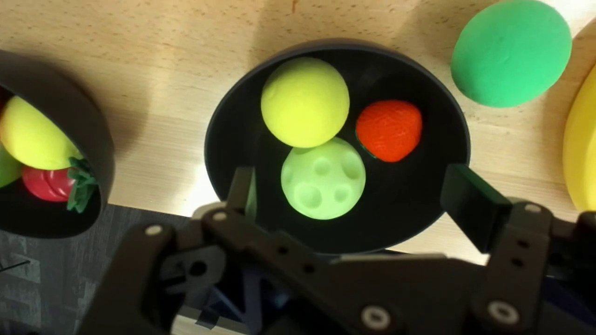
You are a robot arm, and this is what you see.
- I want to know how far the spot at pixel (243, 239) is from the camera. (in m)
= 0.097
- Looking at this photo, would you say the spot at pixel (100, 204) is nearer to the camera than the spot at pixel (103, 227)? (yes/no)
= Yes
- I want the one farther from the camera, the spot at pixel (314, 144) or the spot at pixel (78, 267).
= spot at pixel (78, 267)
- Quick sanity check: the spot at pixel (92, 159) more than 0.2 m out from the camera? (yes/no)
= Yes
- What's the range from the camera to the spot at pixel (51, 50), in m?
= 0.270
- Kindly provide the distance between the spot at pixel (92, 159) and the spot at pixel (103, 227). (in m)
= 1.856
